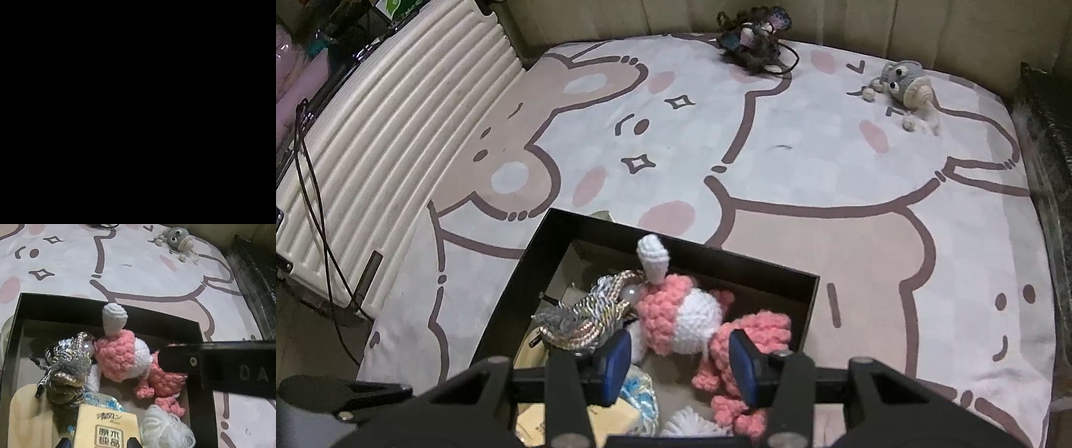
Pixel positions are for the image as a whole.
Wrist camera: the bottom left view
The spot at pixel (x=256, y=446) is at a depth of 30.0 cm.
Relative to the camera, the black box at (x=69, y=308) sits at a depth of 23.0 cm.
As far as I can tell, the spot at pixel (x=155, y=428) is 19.7 cm from the camera.
Depth-wise, of the spot at pixel (x=105, y=271) and the tissue pack at (x=104, y=440), the nearer is the tissue pack at (x=104, y=440).
The estimated distance from the spot at pixel (x=259, y=383) to the spot at pixel (x=48, y=256) is 35.3 cm.
As far as I can tell, the spot at pixel (x=259, y=383) is 7.5 cm from the camera.
